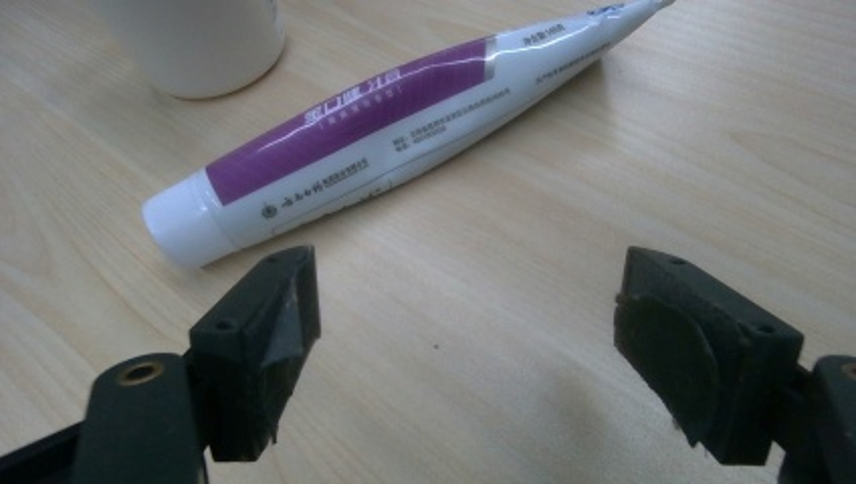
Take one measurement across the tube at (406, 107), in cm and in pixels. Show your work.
Real size ≈ 3.6 cm
Opposite edges: (388, 71), (434, 163)
Size in the image = √((434 - 388)² + (163 - 71)²) = 103 px
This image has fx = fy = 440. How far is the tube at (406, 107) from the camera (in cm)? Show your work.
Depth = focal length · real size / size in the image = 440 · 3.6 / 103 = 15.4 cm
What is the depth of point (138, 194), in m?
0.177
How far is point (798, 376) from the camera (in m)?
0.063
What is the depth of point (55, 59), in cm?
23.1
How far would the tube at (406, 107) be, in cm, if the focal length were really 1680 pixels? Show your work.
Depth = focal length · real size / size in the image = 1680 · 3.6 / 103 = 58.7 cm
